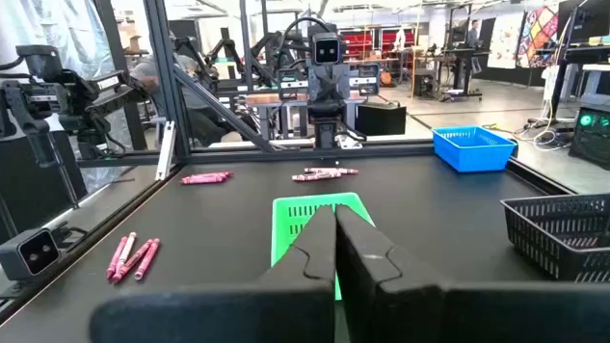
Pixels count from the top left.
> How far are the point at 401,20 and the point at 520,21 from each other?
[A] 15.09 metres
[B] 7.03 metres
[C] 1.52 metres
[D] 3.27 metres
[C] 1.52 metres
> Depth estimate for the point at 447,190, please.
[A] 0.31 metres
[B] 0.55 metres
[B] 0.55 metres
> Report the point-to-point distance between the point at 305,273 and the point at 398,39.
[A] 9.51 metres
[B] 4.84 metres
[B] 4.84 metres
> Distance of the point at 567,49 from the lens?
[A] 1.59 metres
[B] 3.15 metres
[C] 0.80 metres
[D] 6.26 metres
[B] 3.15 metres
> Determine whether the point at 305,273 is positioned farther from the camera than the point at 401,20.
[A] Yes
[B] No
[B] No
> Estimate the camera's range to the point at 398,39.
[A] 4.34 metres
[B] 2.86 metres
[A] 4.34 metres
